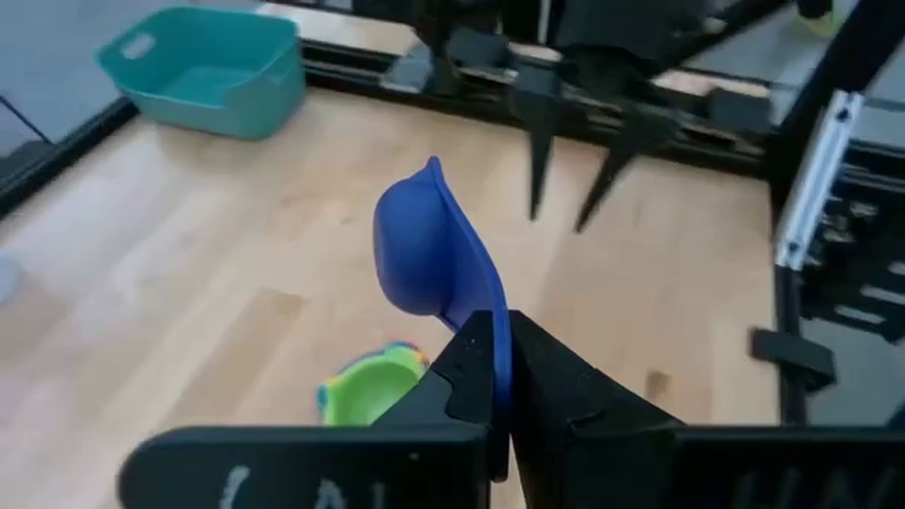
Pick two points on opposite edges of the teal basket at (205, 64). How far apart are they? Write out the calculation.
Actual span ~ 22.2 cm
Edges: (99, 51), (304, 85)
Span in pixels = sqrt((304 - 99)**2 + (85 - 51)**2) = 208 px
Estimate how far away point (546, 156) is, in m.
0.278
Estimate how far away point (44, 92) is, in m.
2.074
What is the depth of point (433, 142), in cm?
51.4
